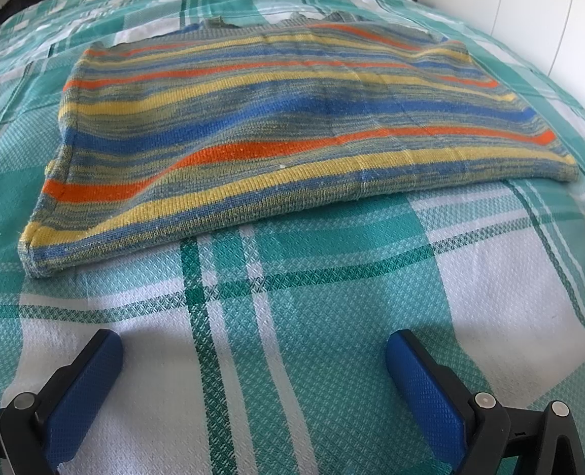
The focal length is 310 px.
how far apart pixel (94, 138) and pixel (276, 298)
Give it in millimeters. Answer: It's about 118 millimeters.
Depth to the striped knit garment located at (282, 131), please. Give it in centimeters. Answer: It's about 13.6 centimeters away.
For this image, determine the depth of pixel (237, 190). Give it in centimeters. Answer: Approximately 11.5 centimeters.
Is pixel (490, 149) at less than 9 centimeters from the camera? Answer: no
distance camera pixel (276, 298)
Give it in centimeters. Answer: Around 10.3 centimeters.
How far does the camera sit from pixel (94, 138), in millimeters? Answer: Depth: 127 millimeters.
